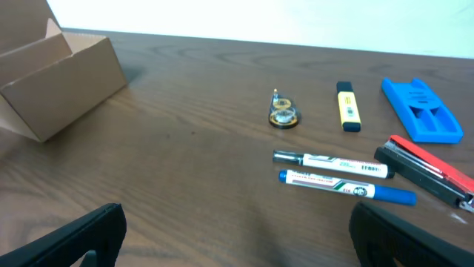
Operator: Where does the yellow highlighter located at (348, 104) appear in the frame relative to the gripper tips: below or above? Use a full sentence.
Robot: The yellow highlighter located at (348, 104) appears above the gripper tips in the frame.
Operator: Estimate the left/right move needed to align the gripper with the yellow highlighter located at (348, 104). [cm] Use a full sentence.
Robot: To line the gripper up with the yellow highlighter located at (348, 104), it needs to move 17.1 centimetres to the right.
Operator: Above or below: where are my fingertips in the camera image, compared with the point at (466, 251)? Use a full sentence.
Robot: In the camera image, the fingertips are above the point at (466, 251).
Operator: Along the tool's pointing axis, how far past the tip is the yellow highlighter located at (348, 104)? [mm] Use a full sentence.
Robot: The fingertips would draw even with the yellow highlighter located at (348, 104) after a forward move of 279 millimetres.
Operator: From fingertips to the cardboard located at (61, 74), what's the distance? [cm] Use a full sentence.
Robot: The Euclidean distance from the gripper fingertips to the cardboard located at (61, 74) is 41.3 centimetres.
